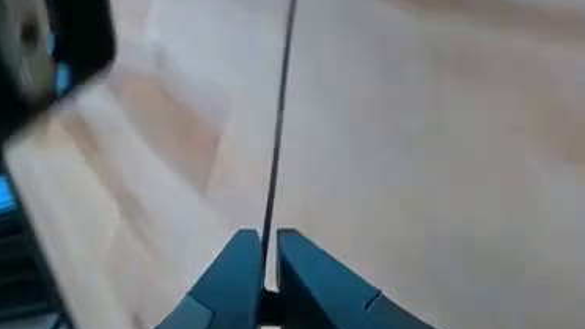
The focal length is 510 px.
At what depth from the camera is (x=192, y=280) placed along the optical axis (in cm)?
19.3

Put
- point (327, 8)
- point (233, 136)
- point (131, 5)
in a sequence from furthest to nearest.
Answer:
point (131, 5)
point (233, 136)
point (327, 8)

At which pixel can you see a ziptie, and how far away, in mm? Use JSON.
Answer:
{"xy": [280, 120], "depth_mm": 158}

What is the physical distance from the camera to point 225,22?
18.1cm

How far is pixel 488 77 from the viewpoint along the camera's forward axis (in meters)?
0.11

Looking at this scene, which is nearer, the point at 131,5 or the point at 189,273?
the point at 189,273

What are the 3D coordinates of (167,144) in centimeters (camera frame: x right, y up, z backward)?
(-5.3, 0.9, -20.9)

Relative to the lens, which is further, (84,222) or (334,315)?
(84,222)

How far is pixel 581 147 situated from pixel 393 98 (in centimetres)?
4.2

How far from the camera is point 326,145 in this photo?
143mm

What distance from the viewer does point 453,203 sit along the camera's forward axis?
0.12 meters

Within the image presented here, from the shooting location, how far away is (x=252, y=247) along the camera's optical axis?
0.303 feet

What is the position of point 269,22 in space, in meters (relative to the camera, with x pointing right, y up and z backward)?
(-0.008, 0.045, -0.163)

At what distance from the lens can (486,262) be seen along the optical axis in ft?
0.36

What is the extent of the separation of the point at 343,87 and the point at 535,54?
0.158 feet

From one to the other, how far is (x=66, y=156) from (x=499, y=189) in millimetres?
270

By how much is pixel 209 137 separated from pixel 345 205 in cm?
6.9

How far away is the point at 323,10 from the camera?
0.479ft
